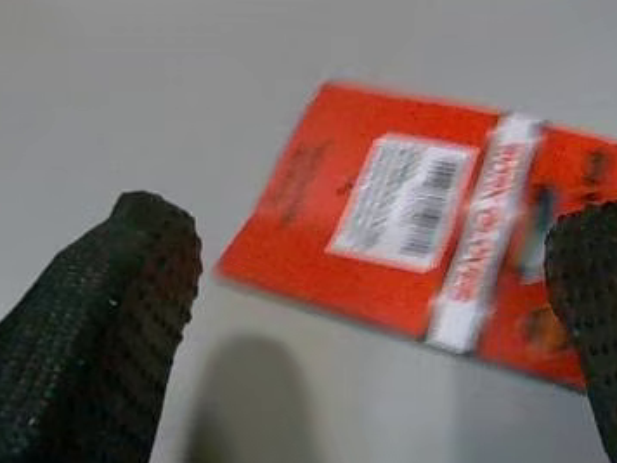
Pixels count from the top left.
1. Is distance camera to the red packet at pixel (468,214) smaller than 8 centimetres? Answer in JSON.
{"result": false}
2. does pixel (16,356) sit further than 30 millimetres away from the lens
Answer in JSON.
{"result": true}
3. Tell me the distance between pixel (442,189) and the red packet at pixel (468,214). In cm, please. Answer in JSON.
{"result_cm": 0.8}
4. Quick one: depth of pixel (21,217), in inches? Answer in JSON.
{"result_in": 5.6}
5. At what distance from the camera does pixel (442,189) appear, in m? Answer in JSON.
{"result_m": 0.134}
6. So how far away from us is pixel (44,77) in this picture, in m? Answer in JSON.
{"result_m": 0.177}
